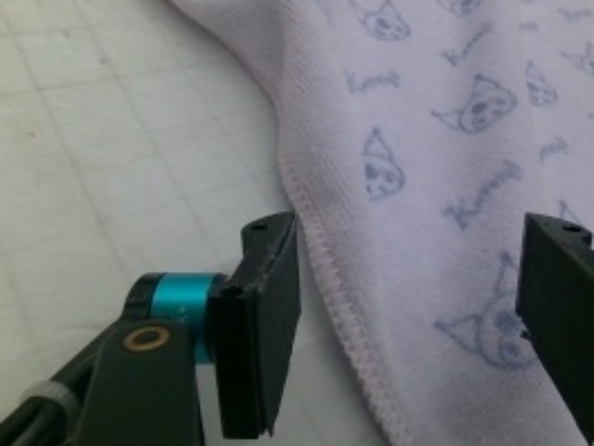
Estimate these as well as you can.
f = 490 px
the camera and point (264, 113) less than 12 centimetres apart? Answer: no
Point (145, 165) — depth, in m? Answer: That's 0.134 metres.
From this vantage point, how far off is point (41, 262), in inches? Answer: Point (41, 262) sits about 4.5 inches away.
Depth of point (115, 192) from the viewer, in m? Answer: Point (115, 192) sits about 0.128 metres away.
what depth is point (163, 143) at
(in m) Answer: Around 0.140 metres.
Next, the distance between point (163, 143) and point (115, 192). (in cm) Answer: Best guess: 2.0 centimetres.
